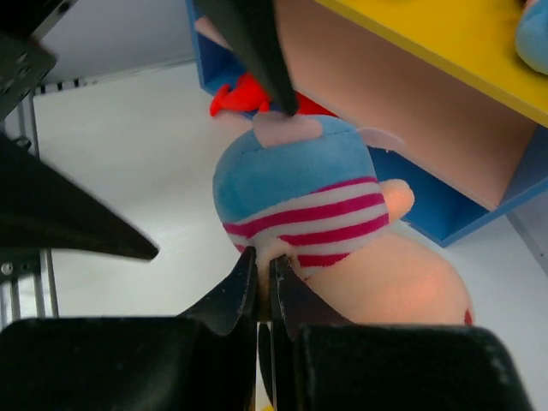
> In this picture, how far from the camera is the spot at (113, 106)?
Maybe 0.593 meters.
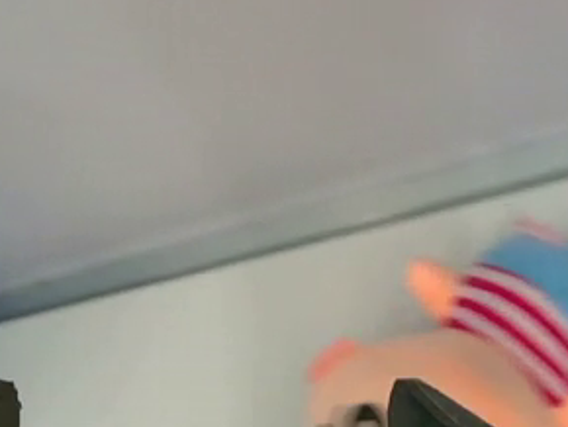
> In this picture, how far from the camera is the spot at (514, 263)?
Maybe 0.364 meters.
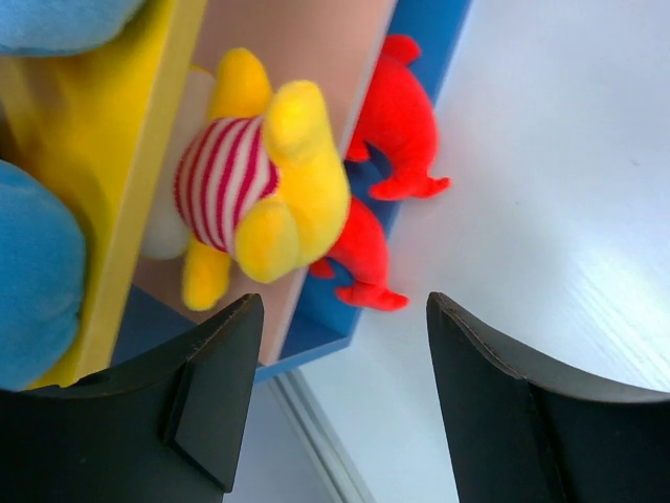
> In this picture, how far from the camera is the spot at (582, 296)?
Maybe 0.317 meters.
